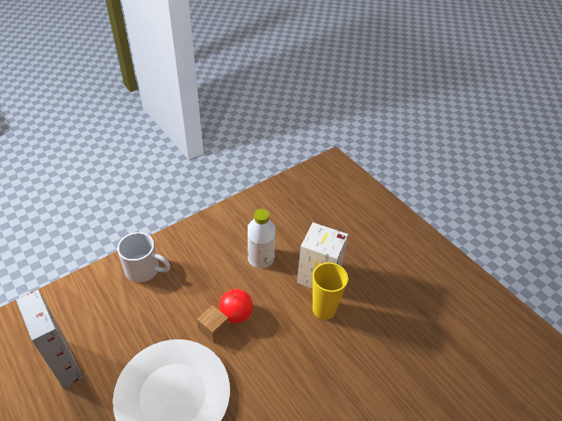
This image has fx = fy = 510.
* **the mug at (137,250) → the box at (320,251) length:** 0.400 meters.
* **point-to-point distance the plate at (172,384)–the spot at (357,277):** 0.435 meters.
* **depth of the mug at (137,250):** 1.096 meters.
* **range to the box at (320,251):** 0.982 meters.
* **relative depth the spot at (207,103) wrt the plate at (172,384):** 1.915 meters.
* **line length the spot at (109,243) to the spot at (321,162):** 1.194 meters.
